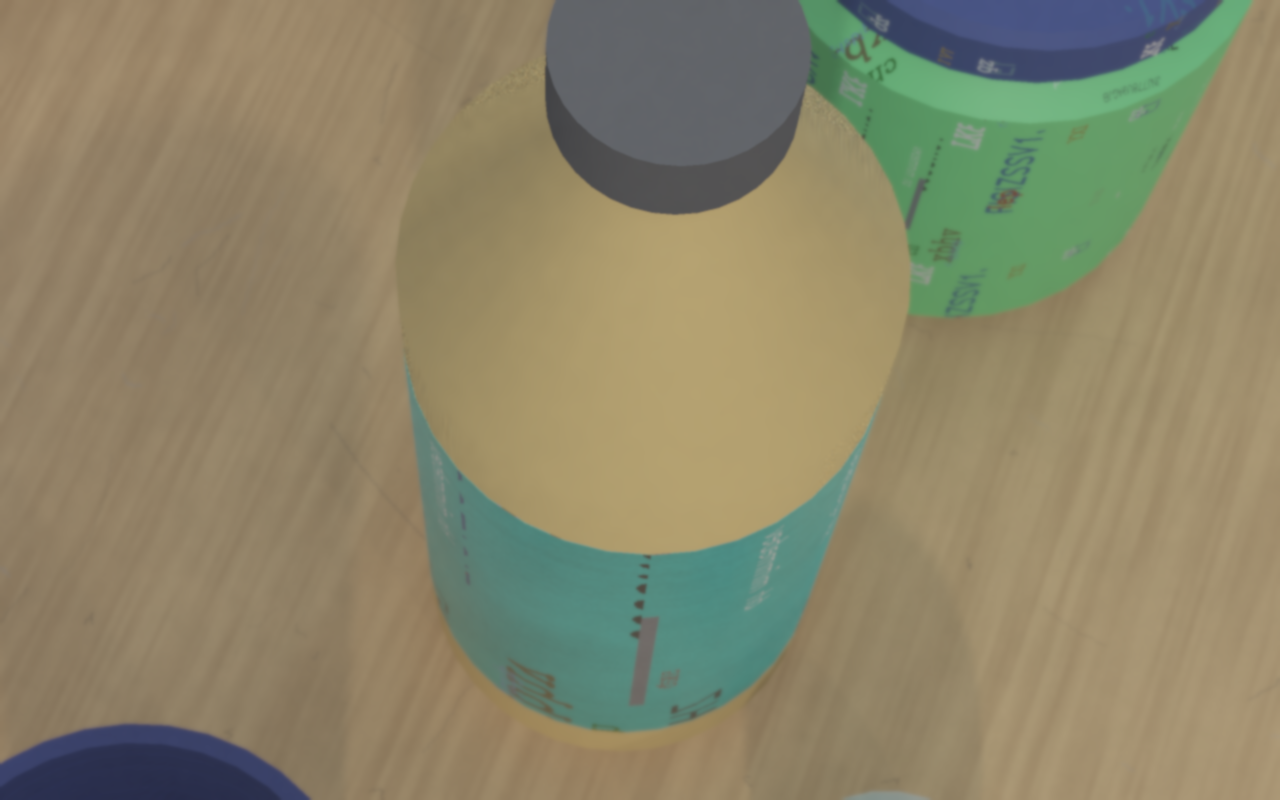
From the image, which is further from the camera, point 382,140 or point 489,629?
point 382,140

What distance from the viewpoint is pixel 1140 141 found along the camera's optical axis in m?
0.441

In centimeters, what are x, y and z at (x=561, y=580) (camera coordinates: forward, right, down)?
(37.6, -1.1, 2.6)

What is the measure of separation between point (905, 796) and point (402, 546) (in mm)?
107

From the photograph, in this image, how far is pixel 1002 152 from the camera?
429mm

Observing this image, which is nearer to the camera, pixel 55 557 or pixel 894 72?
pixel 894 72

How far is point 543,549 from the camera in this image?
0.366 m

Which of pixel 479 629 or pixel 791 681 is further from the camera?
pixel 791 681

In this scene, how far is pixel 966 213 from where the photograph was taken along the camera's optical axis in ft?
1.484

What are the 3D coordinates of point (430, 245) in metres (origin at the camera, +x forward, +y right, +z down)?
(0.340, -0.027, -0.020)

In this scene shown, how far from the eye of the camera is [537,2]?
524 mm

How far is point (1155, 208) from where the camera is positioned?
51.3cm

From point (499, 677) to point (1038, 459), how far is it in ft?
0.377

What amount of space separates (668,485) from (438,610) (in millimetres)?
146

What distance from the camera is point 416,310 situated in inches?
13.50

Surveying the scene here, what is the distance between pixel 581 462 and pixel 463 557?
7.0 centimetres

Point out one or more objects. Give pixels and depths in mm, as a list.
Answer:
- bottle [643, 361]: 322 mm

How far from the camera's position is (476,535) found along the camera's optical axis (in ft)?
1.252
